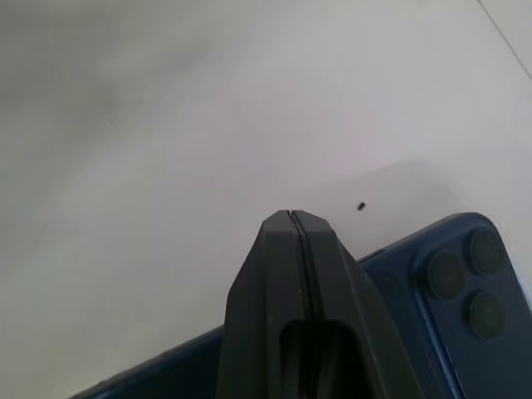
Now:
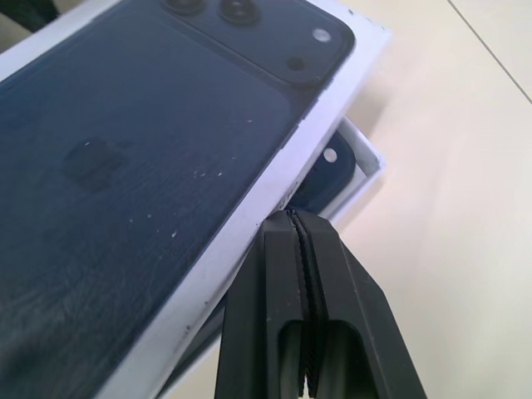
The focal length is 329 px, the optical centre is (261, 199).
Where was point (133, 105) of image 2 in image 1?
out of view
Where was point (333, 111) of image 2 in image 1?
out of view
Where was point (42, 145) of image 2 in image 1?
out of view
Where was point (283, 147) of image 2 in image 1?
out of view
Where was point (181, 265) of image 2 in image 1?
out of view
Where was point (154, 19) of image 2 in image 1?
out of view
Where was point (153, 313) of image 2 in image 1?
out of view
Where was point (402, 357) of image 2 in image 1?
on the gripper
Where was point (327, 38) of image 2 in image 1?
out of view
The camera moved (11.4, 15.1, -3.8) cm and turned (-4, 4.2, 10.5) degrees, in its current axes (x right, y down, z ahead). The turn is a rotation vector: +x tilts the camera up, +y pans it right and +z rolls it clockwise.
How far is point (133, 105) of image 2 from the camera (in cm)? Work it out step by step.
Same point in image 1: out of view, so can't triangulate
Depth ≈ 10.1 cm
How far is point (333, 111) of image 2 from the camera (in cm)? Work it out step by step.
Same point in image 1: out of view, so can't triangulate
Depth ≈ 11.0 cm
